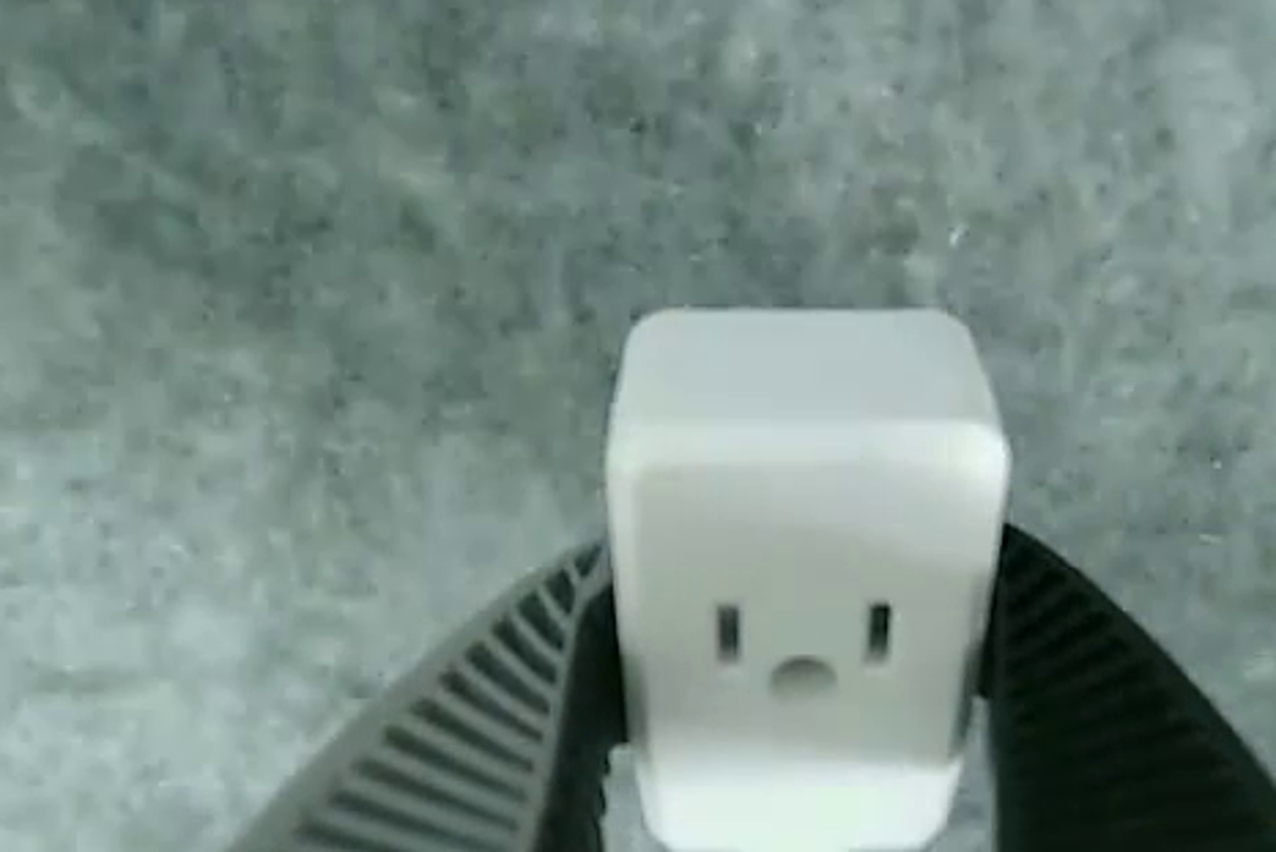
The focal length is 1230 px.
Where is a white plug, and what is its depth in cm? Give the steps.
Position in the image: (806, 458)
Opposite edges: (617, 598), (989, 598)
Size in pixels = 989 - 617 = 372 px
True size ≈ 3.2 cm
Depth = focal length × true size / size in pixels = 1230 × 3.2 / 372 = 10.6 cm
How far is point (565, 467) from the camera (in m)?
0.148
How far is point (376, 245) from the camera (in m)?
0.135
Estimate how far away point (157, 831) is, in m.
0.167
